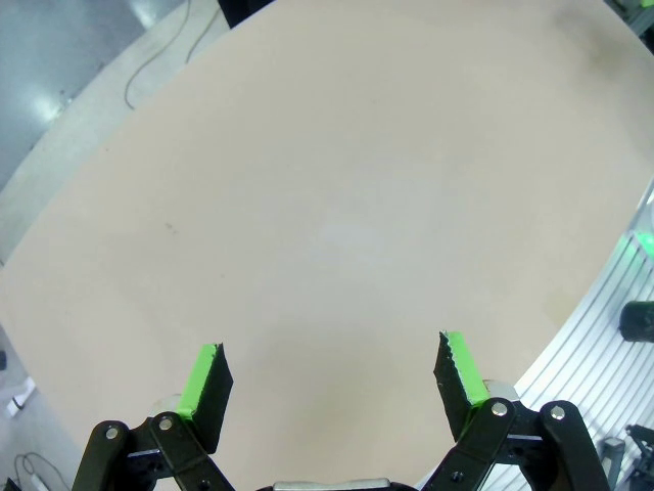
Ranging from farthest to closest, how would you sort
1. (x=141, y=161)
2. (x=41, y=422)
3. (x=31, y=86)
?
(x=31, y=86), (x=41, y=422), (x=141, y=161)

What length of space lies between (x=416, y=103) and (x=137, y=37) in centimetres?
172.9

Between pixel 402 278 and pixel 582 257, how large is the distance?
26.6cm

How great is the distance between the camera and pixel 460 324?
410mm

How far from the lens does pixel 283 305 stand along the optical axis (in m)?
0.412

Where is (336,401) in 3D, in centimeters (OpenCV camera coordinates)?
(1.1, 17.1, 39.8)

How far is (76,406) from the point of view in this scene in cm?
39.0

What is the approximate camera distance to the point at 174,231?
422 millimetres

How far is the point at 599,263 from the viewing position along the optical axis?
16.62 inches

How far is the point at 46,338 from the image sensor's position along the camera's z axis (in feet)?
1.319

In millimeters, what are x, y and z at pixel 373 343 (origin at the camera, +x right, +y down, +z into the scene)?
(53, 104, 407)

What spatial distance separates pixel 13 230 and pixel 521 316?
199.6cm

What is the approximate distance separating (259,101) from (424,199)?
24.2 centimetres

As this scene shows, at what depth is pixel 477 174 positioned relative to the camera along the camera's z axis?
43.4 centimetres

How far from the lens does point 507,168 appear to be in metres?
0.436

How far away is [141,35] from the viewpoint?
1475 mm

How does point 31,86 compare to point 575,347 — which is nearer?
point 575,347

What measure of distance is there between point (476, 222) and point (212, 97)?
37.5 centimetres

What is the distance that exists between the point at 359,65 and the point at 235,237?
27.7cm

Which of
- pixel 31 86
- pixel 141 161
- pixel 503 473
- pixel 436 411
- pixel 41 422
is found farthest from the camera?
pixel 31 86

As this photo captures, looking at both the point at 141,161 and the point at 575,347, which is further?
the point at 575,347

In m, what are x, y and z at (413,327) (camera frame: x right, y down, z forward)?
(0.099, 0.088, 0.409)

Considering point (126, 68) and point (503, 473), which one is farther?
point (126, 68)
